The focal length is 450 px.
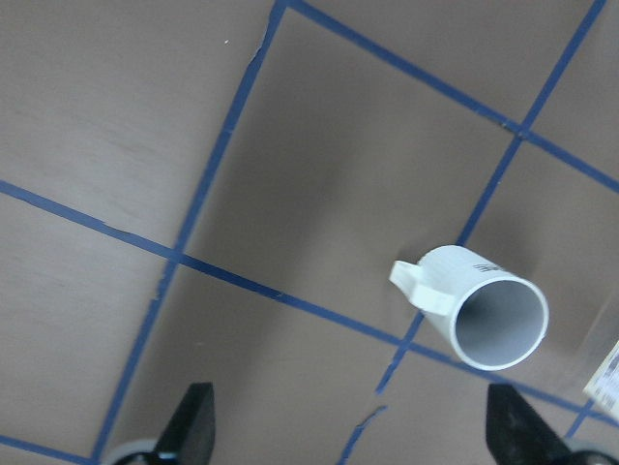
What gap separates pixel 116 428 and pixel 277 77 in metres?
0.378

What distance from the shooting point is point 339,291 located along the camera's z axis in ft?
1.490

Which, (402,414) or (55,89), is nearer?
(55,89)

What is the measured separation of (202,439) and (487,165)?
1.294ft

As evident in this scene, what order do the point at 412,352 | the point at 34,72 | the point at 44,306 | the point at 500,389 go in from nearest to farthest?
the point at 500,389 → the point at 34,72 → the point at 44,306 → the point at 412,352

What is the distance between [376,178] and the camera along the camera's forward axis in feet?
1.402

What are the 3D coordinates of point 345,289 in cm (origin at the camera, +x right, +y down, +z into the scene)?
(2.8, 5.7, 45.4)

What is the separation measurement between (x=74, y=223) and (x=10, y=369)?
15.9 cm

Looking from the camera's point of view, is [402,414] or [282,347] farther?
[402,414]

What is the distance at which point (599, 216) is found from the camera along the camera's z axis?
47.7 centimetres

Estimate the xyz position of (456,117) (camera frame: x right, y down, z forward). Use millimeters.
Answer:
(130, -107, 422)

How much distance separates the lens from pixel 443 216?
449 millimetres

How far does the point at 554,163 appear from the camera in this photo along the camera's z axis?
1.479ft

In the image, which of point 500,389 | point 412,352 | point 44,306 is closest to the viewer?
point 500,389

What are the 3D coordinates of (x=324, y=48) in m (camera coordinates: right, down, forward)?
(0.006, -0.157, 0.387)

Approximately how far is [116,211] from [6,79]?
13.1 centimetres

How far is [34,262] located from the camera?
1.315 feet

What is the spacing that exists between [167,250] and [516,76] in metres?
0.361

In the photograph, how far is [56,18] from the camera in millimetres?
351

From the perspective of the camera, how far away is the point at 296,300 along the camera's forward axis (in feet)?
1.477

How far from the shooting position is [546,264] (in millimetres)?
483

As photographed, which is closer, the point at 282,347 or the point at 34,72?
the point at 34,72

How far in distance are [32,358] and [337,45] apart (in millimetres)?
401
